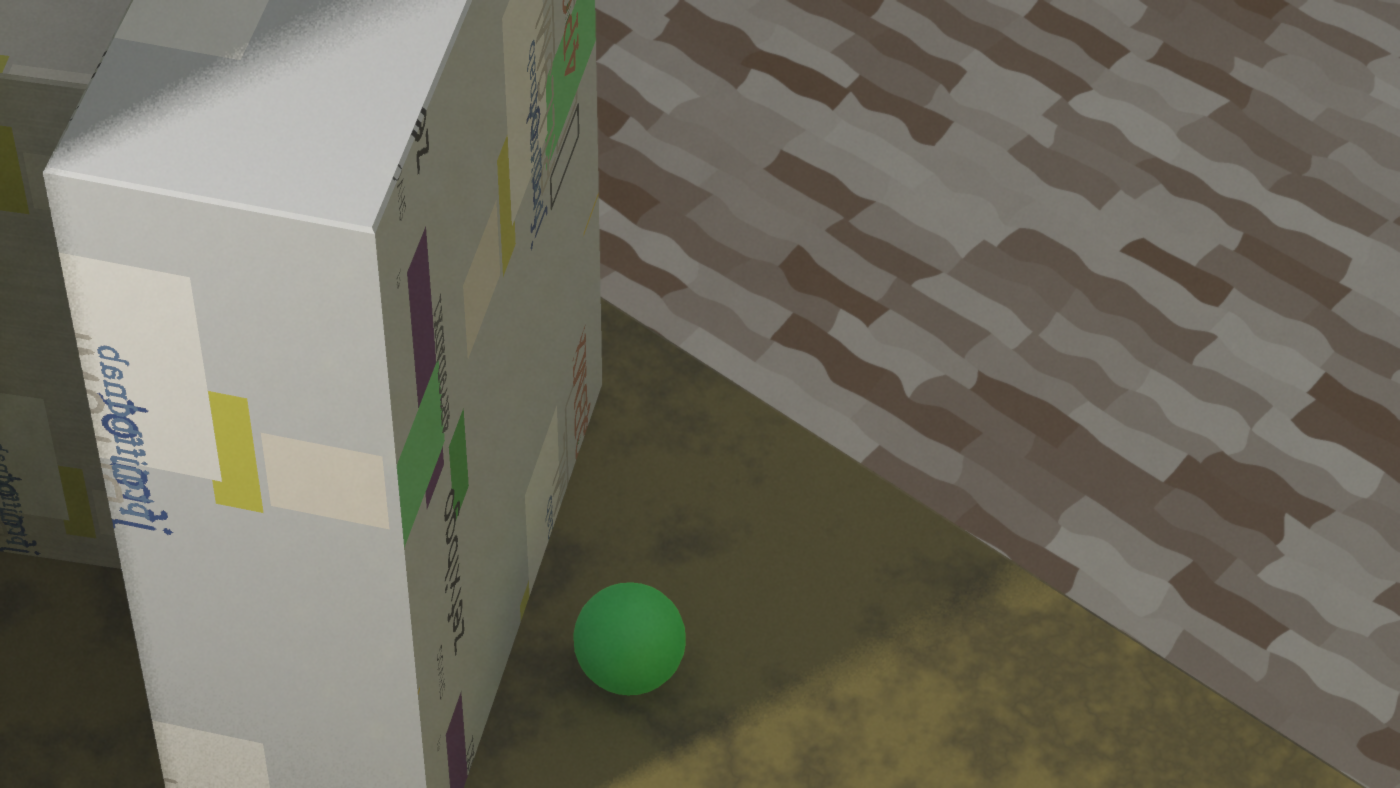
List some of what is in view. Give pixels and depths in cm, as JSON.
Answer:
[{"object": "ball", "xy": [629, 638], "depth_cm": 80.8}]

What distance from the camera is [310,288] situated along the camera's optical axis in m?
0.641

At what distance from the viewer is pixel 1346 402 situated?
6.838 ft

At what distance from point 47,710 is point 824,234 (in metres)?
1.381

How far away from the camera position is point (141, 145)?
2.094 feet

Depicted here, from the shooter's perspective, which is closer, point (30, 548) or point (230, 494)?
point (230, 494)

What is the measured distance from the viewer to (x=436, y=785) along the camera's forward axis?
2.547ft

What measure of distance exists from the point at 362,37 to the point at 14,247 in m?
0.142

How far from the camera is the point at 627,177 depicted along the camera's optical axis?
220.3 centimetres

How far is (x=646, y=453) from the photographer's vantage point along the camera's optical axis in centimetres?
87.8

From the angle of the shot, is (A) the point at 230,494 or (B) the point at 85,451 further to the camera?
(B) the point at 85,451

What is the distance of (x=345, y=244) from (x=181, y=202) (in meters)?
0.032

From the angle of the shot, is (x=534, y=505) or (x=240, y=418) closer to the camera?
(x=240, y=418)

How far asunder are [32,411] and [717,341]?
131.6cm

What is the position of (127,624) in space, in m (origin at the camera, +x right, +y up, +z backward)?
(-0.143, -0.058, -0.840)

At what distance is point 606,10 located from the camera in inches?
90.77

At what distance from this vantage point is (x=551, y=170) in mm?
774

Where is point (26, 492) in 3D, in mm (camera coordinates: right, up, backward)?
(-167, -24, -833)
